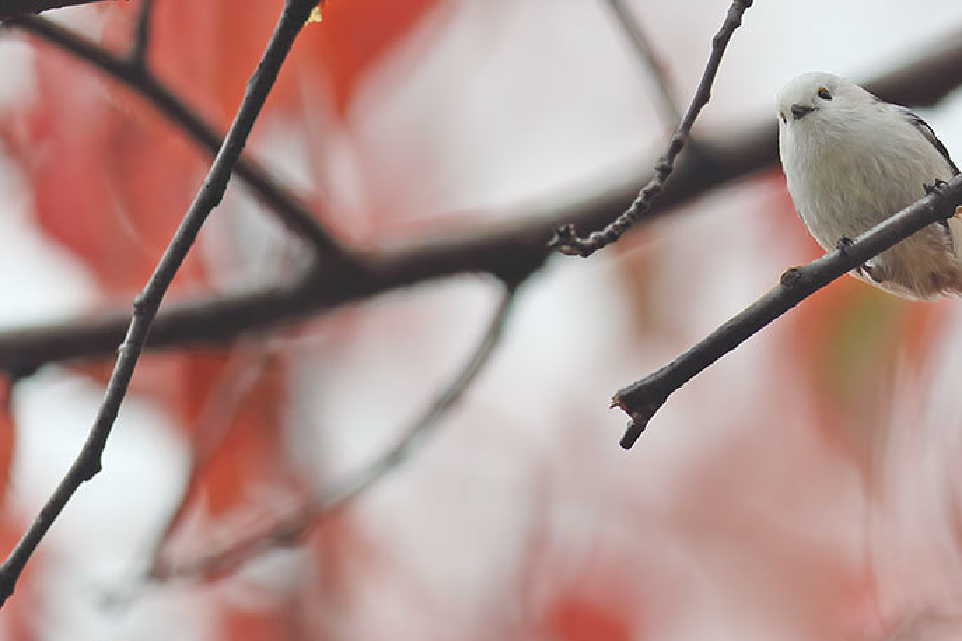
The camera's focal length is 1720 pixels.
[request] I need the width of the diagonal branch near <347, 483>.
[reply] The diagonal branch near <347, 483> is approximately 0.8 centimetres in width.
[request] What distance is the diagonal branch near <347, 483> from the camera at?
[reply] Seen from the camera, the diagonal branch near <347, 483> lies at a depth of 54.4 centimetres.
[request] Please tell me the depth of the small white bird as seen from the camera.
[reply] Relative to the camera, the small white bird sits at a depth of 37.7 centimetres.
